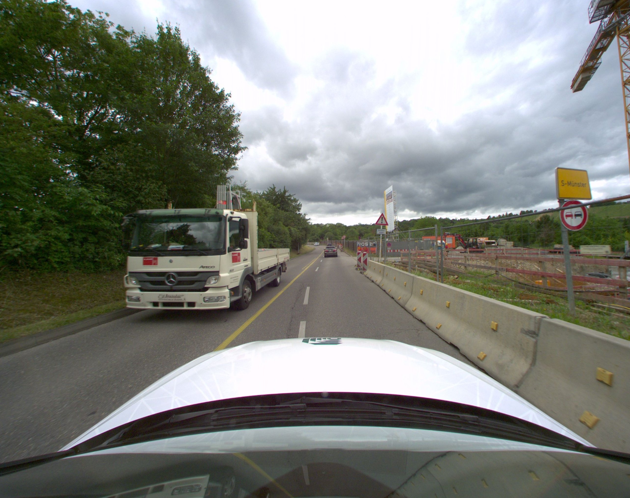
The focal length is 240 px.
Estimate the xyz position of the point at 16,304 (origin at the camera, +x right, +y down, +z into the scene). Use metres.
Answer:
(-6.42, 1.18, 5.24)

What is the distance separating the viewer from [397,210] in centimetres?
2976

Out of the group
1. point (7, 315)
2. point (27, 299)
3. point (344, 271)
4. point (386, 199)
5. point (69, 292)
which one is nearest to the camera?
point (7, 315)

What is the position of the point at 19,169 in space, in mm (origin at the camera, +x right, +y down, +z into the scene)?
(-7238, -1928, 5934)

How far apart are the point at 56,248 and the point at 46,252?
10.0 inches

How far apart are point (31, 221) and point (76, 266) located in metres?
1.52

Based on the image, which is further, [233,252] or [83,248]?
[83,248]

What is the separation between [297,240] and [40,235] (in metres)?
36.8

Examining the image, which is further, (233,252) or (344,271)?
(344,271)

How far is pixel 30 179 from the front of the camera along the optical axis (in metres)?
6.21

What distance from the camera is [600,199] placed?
7.33 ft

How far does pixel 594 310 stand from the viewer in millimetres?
5063

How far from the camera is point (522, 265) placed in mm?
21083

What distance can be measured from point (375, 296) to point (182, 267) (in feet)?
17.3

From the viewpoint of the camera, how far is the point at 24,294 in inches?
221

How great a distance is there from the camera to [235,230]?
18.5 ft

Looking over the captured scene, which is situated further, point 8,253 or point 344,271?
point 344,271

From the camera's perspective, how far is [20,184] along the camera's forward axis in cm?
603

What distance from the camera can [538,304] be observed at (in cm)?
514

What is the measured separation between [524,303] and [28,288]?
11360mm

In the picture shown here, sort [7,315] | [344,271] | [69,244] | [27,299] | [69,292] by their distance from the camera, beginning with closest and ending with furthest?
[7,315] < [27,299] < [69,292] < [69,244] < [344,271]

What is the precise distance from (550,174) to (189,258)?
7.44 m

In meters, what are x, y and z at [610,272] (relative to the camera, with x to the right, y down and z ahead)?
(28.77, 2.26, 22.86)
